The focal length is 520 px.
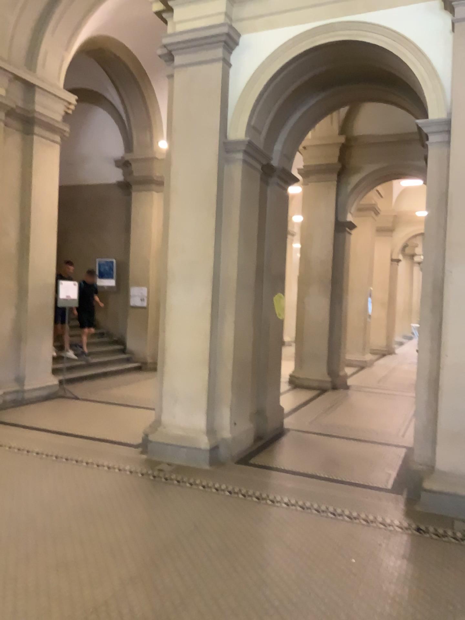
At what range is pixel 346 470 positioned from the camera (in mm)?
4895

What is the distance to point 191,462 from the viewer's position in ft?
16.0

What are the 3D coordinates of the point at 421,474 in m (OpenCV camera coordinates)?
(1.58, 1.43, 4.32)

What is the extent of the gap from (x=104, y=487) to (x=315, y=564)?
74.5 inches

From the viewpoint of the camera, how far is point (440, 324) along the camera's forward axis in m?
4.37

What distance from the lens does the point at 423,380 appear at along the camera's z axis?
176 inches

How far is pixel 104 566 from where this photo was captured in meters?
3.06

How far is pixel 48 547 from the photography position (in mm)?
3260

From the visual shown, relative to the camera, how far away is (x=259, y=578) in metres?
3.02

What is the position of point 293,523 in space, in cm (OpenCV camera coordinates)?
(45, 159, 377)

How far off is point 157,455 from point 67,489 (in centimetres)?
99

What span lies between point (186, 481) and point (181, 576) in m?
1.47

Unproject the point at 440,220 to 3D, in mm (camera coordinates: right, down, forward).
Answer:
(1773, -702, 4402)

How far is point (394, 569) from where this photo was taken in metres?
3.18

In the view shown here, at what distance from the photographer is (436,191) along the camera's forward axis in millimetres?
4434
